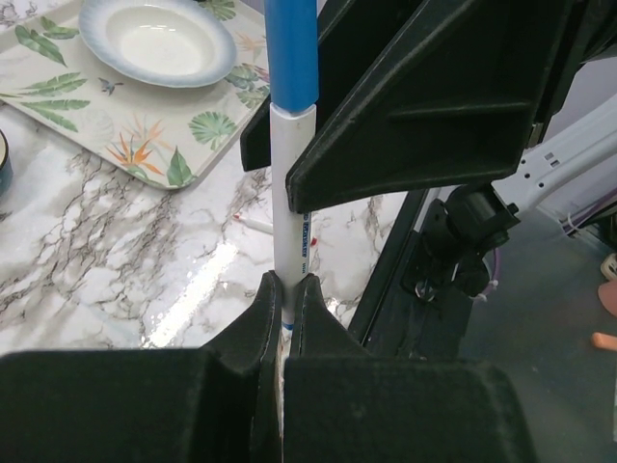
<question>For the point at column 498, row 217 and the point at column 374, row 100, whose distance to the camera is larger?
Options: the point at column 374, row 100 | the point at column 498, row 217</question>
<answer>the point at column 498, row 217</answer>
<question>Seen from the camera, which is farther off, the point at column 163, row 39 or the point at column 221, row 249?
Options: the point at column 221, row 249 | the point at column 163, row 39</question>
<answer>the point at column 163, row 39</answer>
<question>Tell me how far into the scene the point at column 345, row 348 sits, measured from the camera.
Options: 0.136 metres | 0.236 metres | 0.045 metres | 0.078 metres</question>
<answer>0.078 metres</answer>
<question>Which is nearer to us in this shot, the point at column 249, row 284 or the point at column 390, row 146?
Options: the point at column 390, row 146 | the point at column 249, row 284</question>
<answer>the point at column 390, row 146</answer>
